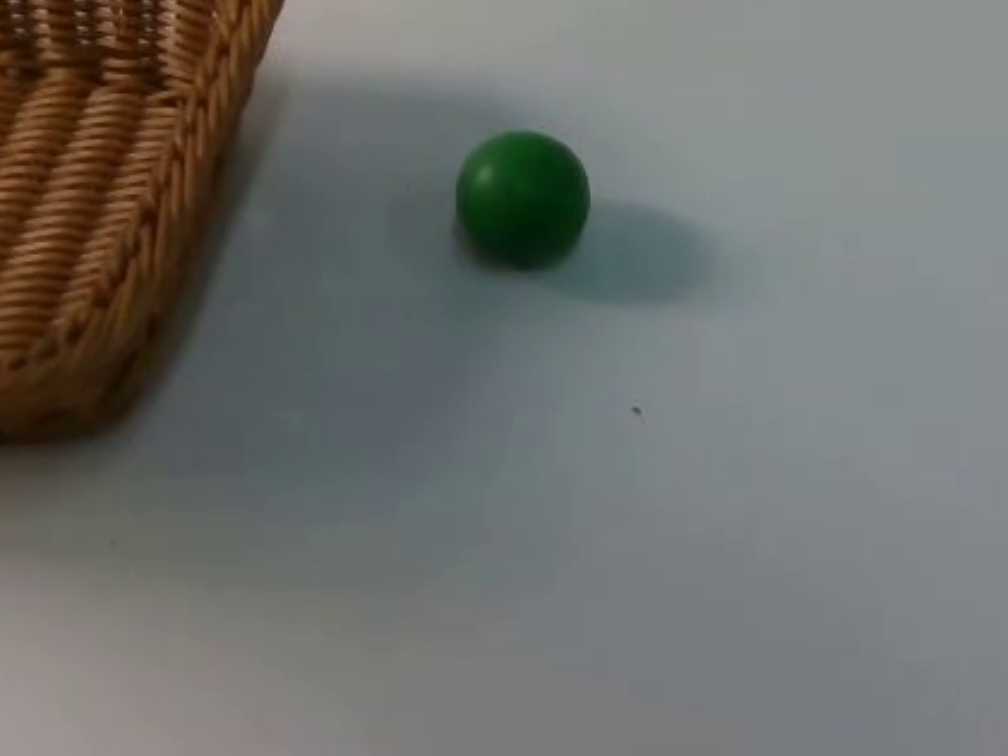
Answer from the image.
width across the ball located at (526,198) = 4.3 cm
